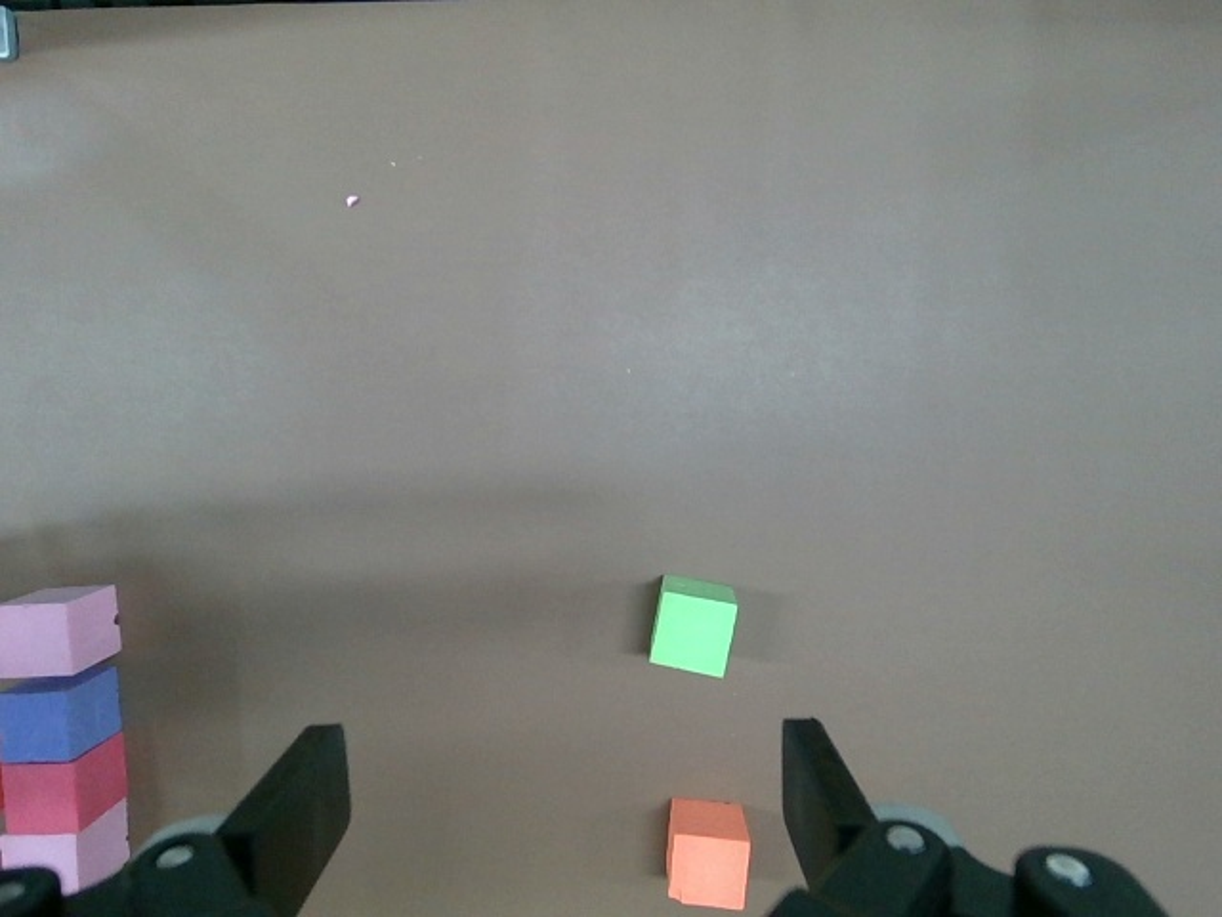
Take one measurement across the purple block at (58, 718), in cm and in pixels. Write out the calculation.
Real size ≈ 6.7 cm
Edge pixels: (55, 679), (62, 761)
Size in the image = √((62 − 55)² + (761 − 679)²) = 82 px
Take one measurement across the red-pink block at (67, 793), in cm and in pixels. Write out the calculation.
Real size ≈ 6.0 cm
Edge pixels: (60, 763), (78, 832)
Size in the image = √((78 − 60)² + (832 − 763)²) = 71 px
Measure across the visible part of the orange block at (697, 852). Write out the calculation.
Real size ≈ 6.7 cm
Edge pixels: (666, 850), (748, 857)
Size in the image = √((748 − 666)² + (857 − 850)²) = 82 px
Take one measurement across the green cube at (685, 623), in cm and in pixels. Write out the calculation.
Real size ≈ 6.0 cm
Edge pixels: (657, 618), (732, 633)
Size in the image = √((732 − 657)² + (633 − 618)²) = 76 px
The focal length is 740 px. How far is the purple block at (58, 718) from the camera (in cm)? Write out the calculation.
Distance from the camera = focal length × real size / size in the image = 740 × 6.7 / 82 = 60.5 cm
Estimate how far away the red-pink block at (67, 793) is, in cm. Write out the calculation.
Distance from the camera = focal length × real size / size in the image = 740 × 6.0 / 71 = 62.5 cm
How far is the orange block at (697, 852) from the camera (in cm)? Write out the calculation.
Distance from the camera = focal length × real size / size in the image = 740 × 6.7 / 82 = 60.5 cm
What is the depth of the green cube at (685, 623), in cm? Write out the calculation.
Distance from the camera = focal length × real size / size in the image = 740 × 6.0 / 76 = 58.4 cm
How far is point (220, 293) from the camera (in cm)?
62.2
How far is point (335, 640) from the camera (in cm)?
64.5
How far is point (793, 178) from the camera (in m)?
0.60
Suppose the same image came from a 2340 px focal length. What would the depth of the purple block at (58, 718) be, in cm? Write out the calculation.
Distance from the camera = focal length × real size / size in the image = 2340 × 6.7 / 82 = 191.2 cm
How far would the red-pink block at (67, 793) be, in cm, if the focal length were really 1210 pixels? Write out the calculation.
Distance from the camera = focal length × real size / size in the image = 1210 × 6.0 / 71 = 102.3 cm
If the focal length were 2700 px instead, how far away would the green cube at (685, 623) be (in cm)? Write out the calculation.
Distance from the camera = focal length × real size / size in the image = 2700 × 6.0 / 76 = 213.2 cm
